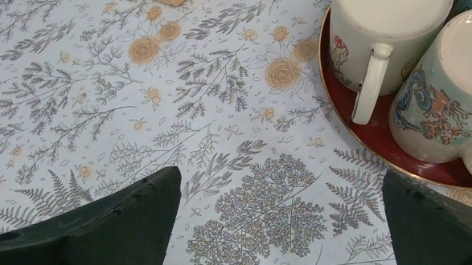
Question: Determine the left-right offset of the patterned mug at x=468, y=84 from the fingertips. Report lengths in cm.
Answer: About 12.6 cm to the right.

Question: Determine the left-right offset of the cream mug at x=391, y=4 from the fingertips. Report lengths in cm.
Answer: About 9.3 cm to the right.

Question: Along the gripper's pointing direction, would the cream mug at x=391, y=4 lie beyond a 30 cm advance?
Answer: No.

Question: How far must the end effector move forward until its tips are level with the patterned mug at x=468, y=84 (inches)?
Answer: Something like 3.6 in.

